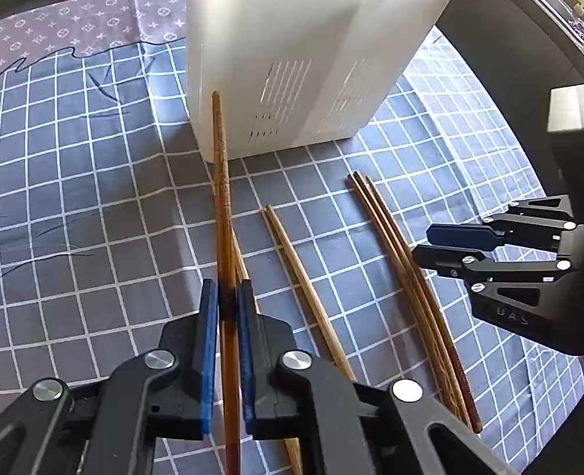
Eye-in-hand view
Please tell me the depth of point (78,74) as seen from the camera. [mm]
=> roughly 234 mm
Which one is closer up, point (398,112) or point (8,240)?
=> point (8,240)
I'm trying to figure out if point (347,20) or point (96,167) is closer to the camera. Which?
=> point (347,20)
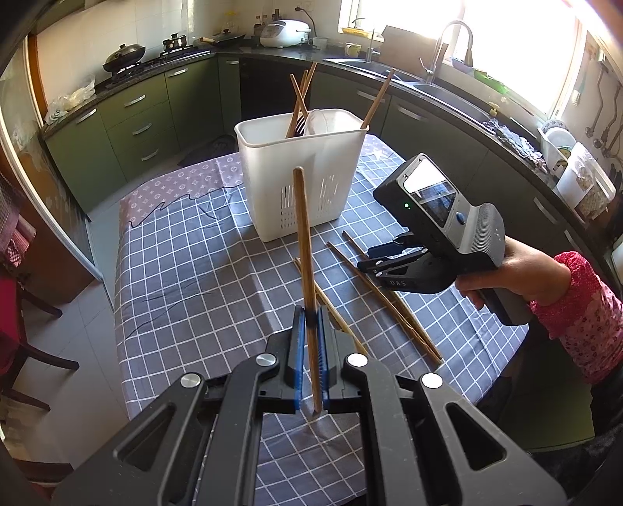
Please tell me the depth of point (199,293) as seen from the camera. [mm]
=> roughly 279 mm
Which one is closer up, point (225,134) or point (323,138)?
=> point (323,138)
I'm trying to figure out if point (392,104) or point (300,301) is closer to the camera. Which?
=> point (300,301)
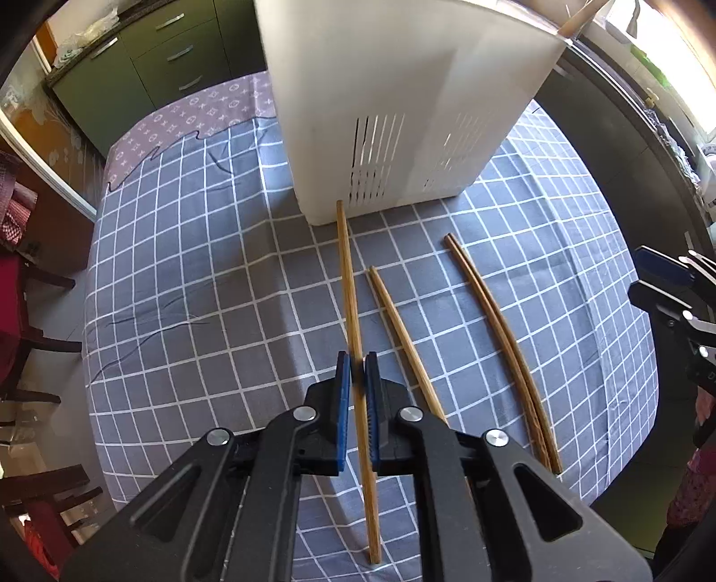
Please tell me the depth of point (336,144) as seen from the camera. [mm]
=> roughly 114 mm
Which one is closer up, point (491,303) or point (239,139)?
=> point (491,303)
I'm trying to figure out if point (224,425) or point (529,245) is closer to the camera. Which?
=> point (224,425)
